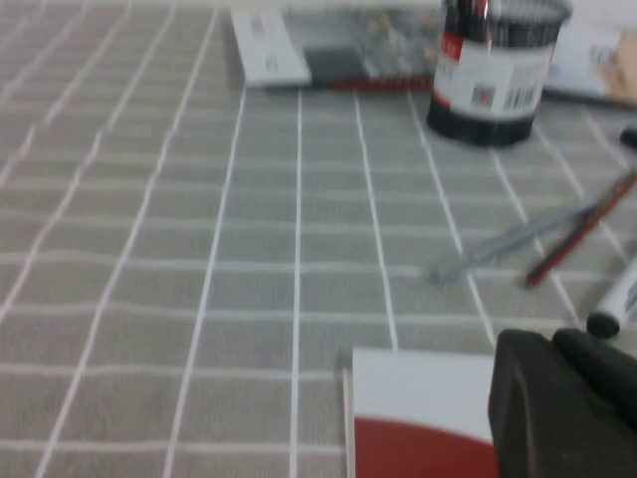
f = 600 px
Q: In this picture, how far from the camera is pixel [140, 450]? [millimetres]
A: Maybe 242mm.
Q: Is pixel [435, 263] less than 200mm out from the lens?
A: No.
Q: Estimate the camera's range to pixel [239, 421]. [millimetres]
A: The depth is 254mm.
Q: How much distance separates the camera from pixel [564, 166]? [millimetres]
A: The depth is 441mm.
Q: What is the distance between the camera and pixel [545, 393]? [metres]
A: 0.09m or so.
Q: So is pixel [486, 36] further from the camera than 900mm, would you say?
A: No.
